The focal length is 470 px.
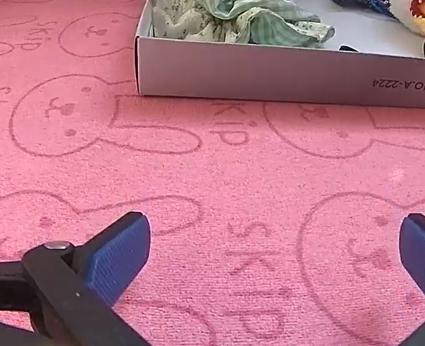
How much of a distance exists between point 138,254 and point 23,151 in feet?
0.391

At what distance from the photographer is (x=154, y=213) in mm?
193

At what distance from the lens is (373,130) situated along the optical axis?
0.789 ft

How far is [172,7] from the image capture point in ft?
1.001

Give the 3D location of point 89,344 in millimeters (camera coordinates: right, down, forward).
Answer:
(-20, 27, 69)

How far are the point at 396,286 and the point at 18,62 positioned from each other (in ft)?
0.850

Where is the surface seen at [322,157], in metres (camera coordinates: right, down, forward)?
(0.053, -0.007, 0.223)

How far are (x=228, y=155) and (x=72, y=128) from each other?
0.266ft

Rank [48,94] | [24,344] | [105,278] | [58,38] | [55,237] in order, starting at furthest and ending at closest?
[58,38], [48,94], [55,237], [105,278], [24,344]

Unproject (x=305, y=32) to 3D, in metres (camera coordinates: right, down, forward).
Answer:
(0.056, -0.085, 0.274)

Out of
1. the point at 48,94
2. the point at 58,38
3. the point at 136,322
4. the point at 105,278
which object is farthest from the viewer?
the point at 58,38

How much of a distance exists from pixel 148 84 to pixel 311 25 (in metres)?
0.111

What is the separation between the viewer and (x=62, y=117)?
242mm

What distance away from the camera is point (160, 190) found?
8.01 inches

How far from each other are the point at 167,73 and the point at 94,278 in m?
0.163

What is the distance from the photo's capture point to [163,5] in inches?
12.12

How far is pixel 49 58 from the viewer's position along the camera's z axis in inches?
11.55

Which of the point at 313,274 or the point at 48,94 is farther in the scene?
the point at 48,94

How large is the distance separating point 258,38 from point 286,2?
3.4 cm

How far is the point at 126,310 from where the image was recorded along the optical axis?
0.157 metres

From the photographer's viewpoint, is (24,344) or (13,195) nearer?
(24,344)

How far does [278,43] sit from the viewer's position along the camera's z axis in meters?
0.267

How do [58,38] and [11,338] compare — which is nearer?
[11,338]
